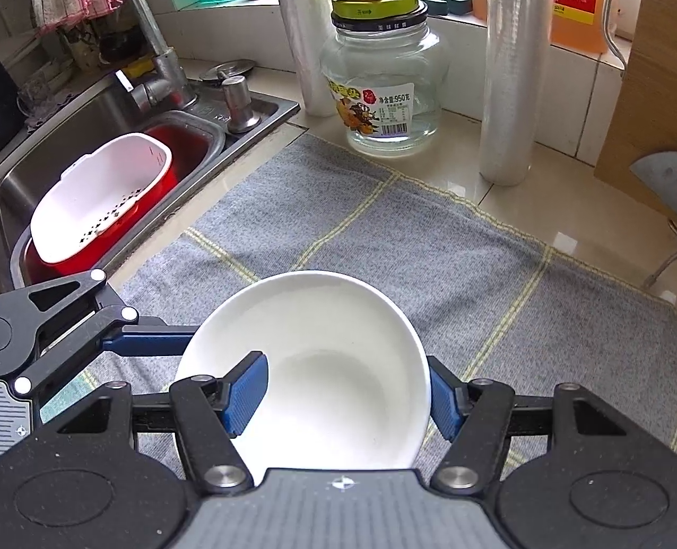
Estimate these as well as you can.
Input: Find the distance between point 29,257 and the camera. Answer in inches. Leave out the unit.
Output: 16.1
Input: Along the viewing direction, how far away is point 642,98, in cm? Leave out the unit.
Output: 18.0
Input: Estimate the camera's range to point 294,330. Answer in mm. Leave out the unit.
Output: 158
